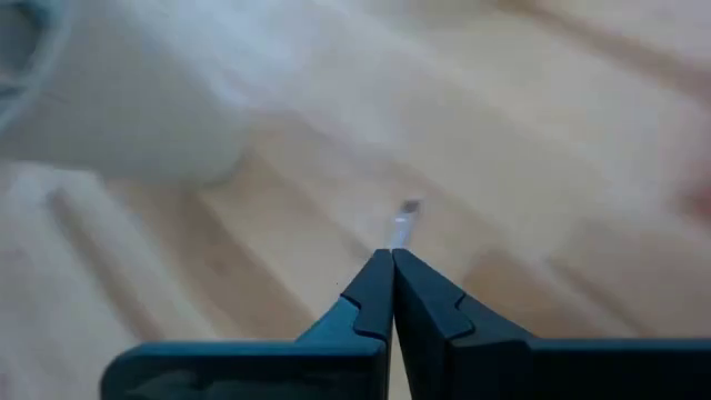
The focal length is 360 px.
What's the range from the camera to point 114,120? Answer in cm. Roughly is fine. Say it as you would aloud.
thirteen centimetres
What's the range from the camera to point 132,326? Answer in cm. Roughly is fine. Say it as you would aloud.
twenty-one centimetres
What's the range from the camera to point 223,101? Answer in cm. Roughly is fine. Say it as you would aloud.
twenty-two centimetres
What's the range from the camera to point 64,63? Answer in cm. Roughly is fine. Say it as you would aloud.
eleven centimetres
